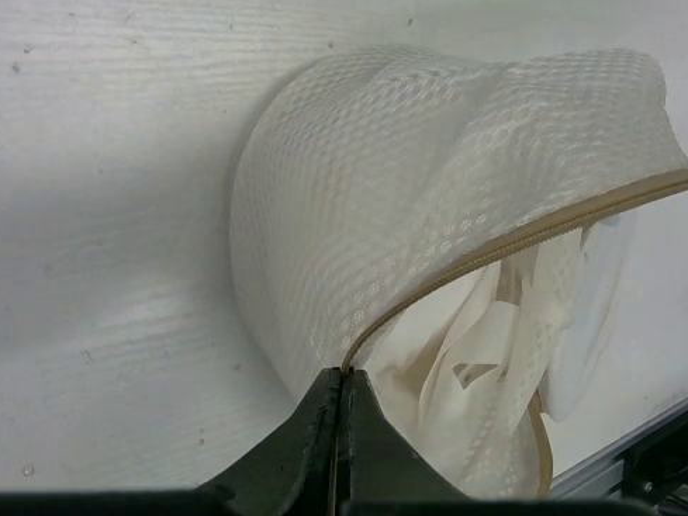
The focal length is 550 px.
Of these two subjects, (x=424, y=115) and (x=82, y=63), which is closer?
(x=424, y=115)

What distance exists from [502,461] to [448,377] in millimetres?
36

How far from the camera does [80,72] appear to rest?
196mm

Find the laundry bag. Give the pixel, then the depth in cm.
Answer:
[401,225], 14.1 cm

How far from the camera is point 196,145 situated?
0.722ft

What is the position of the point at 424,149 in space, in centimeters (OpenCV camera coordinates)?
(2.2, -2.9, 14.8)

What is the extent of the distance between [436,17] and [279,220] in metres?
0.153

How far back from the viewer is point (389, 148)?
0.502 ft

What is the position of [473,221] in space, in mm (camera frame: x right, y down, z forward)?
(33, -9, 137)

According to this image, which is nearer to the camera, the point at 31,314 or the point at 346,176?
the point at 346,176

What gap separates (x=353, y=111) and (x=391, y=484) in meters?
0.118

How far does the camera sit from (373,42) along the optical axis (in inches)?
9.89

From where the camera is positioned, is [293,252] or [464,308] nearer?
[293,252]

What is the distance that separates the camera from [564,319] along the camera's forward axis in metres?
0.204

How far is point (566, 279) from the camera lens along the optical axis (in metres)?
0.203

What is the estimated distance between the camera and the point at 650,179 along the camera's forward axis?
136mm

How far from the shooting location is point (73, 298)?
20.8 cm

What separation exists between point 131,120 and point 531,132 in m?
0.143
